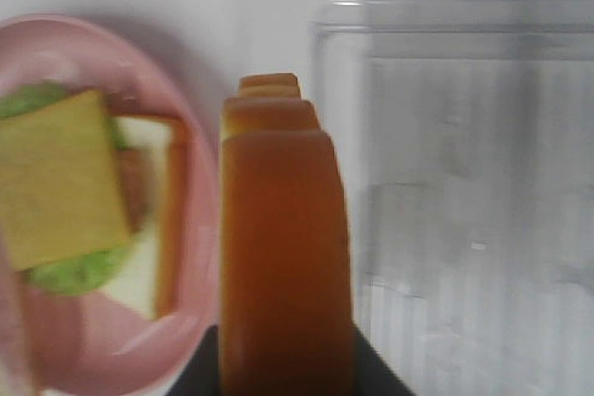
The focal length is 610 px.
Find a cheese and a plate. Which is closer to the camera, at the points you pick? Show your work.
Cheese: pixel (44, 162), depth ≈ 32.3 cm
Plate: pixel (99, 351), depth ≈ 36.0 cm
Compare the depths: 32.3 < 36.0
Closer: cheese
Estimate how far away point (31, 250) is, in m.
0.337
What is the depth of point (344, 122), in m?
0.296
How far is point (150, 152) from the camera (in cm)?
30.6
